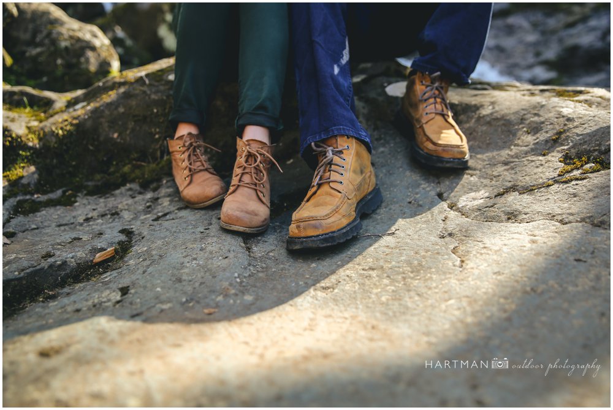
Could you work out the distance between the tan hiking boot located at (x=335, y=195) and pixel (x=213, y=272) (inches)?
My estimate is 9.9 inches.
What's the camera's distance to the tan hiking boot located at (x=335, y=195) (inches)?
Roughly 32.0 inches from the viewpoint.
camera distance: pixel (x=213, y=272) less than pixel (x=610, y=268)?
no
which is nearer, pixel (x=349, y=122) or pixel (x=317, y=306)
Pixel (x=317, y=306), it seems.
